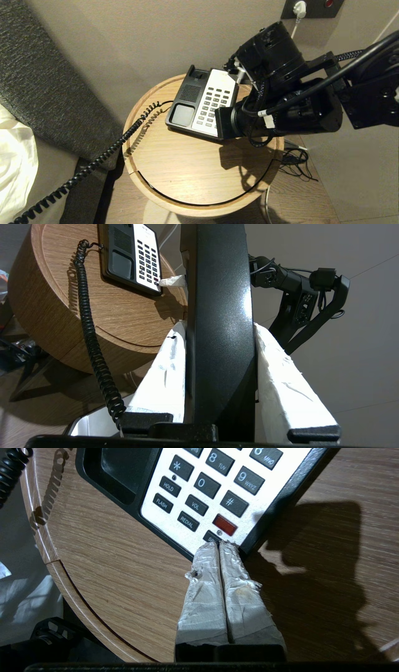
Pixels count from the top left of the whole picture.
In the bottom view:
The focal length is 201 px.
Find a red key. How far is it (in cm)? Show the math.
Location: (224, 524)
Endpoints: (215, 518), (234, 532)
Size in the image = sqrt((234 - 215)^2 + (532 - 518)^2) = 24 px
True size ≈ 1.4 cm
Distance = focal length * true size / size in the image = 201 * 1.4 / 24 = 11.7 cm
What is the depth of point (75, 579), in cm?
22.2
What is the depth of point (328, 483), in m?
0.12
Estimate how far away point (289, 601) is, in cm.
14.8
